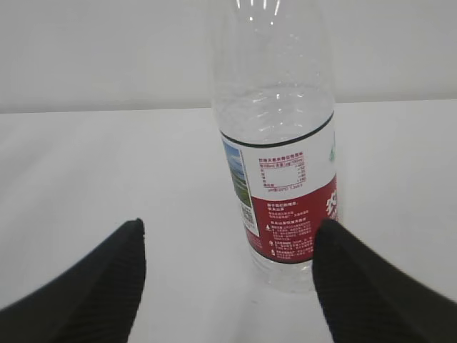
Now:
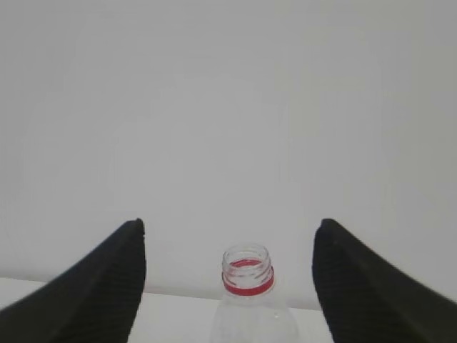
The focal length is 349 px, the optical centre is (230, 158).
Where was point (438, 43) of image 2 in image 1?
out of view
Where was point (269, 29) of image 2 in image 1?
out of view
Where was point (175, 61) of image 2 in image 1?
out of view
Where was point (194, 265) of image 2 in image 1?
[201, 74]
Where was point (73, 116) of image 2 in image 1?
out of view
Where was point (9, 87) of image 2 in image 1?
out of view
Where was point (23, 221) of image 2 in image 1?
[9, 46]
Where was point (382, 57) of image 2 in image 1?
out of view
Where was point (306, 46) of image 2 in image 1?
out of view
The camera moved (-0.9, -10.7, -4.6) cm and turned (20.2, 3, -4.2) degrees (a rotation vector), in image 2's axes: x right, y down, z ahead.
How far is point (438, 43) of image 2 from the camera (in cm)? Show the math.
Same point in image 1: out of view, so can't triangulate
Depth: about 33.8 cm
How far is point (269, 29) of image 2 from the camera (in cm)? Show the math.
Same point in image 1: out of view, so can't triangulate
Depth: about 37.4 cm
